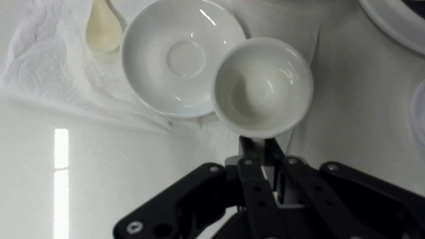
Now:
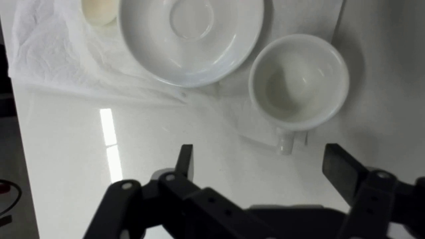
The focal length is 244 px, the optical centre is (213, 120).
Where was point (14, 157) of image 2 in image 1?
out of view
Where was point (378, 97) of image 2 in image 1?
[332, 144]
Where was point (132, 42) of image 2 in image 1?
[130, 71]
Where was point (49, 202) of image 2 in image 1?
[10, 220]
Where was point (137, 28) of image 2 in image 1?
[137, 61]
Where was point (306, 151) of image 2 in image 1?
hidden
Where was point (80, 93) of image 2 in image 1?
[68, 110]
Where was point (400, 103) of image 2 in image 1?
[349, 150]
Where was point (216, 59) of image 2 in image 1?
[203, 96]
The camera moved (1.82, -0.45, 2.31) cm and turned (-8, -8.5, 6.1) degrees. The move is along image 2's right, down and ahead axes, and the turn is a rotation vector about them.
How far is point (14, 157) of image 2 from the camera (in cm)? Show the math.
Match in image 1: out of view, so can't triangulate
Depth by eye ≈ 113.3 cm
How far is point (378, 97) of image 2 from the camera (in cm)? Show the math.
Match in image 1: (332, 144)
Lens distortion: small
Corrected for the turn = (332, 144) rotated by (8, 8.5, -6.1) degrees = (381, 94)
Parallax in x = 381 − 378 = 3 px, too small to triangulate
Depth by eye ≈ 19.7 cm
